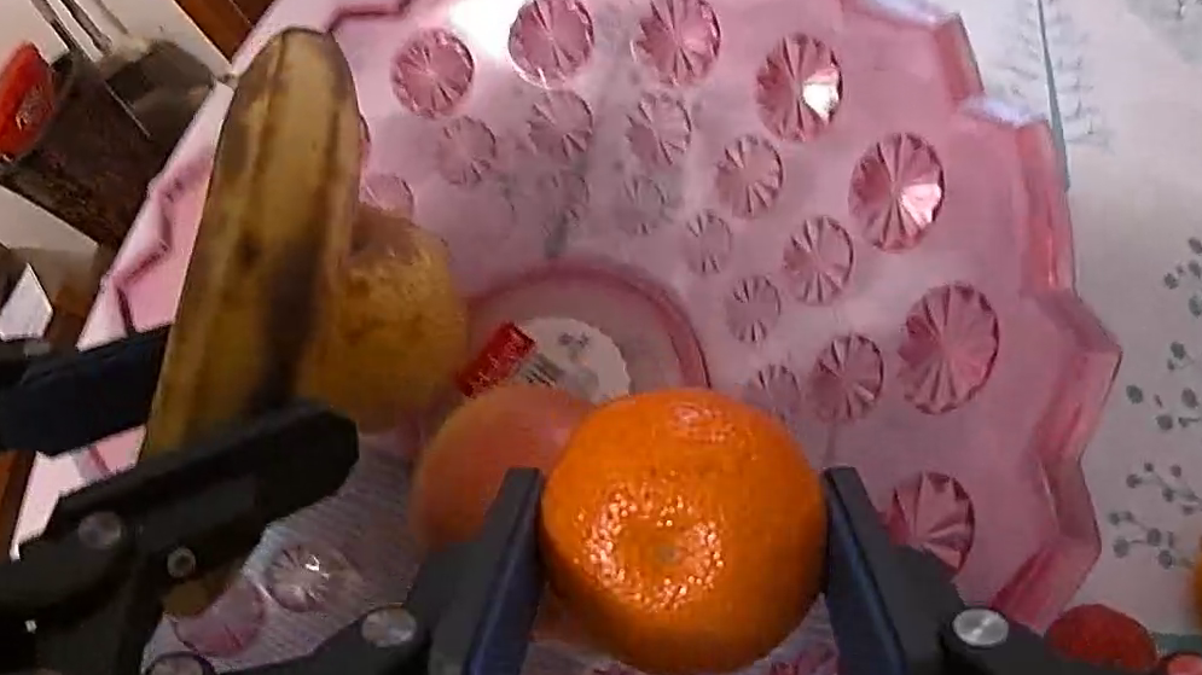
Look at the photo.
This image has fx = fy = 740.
Query: In the displayed image, does the orange near 679,500 lie down or up relative to the pink dish near 679,157?
Result: Down.
Query: Does the orange near 679,500 measure under 9 centimeters across? (Y/N)
Result: Y.
Query: Relative to the orange near 679,500, is the pink dish near 679,157 farther from or closer to the camera?
Result: Farther.
